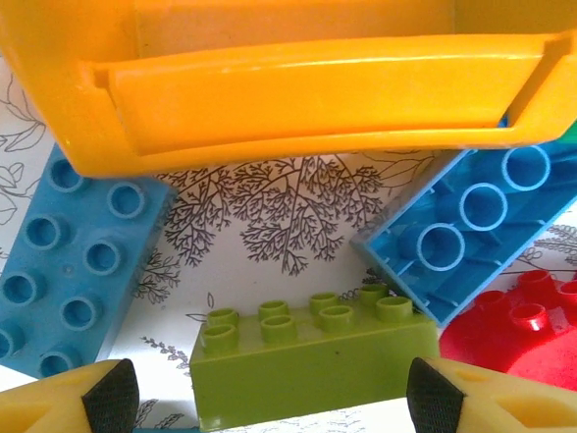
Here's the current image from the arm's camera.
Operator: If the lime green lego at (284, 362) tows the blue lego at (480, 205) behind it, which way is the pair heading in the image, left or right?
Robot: Left
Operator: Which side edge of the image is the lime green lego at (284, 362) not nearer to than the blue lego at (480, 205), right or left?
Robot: Right
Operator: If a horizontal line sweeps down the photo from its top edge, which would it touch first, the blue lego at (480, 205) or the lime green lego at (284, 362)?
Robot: The blue lego
